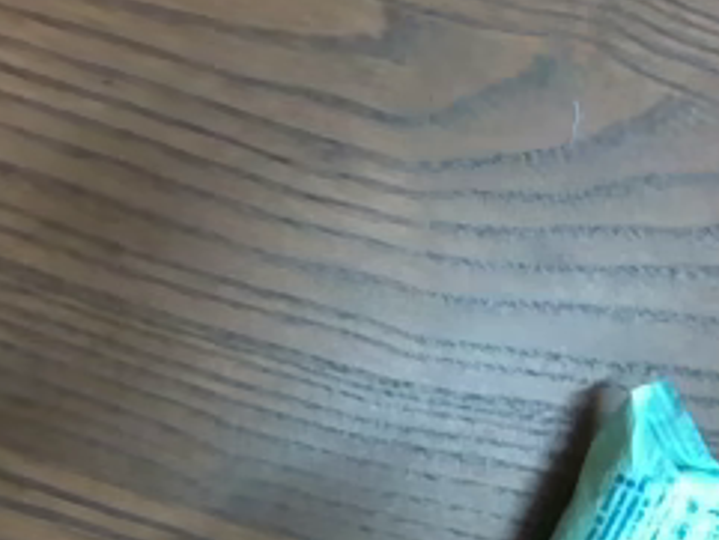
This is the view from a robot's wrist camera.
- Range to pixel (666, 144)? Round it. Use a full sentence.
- Seen from the camera, pixel (666, 144) lies at a depth of 23 cm.
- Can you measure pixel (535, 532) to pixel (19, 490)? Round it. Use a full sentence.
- The real-world distance between pixel (535, 532) and pixel (19, 490) is approximately 11 cm.
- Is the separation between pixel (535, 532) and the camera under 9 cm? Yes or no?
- no
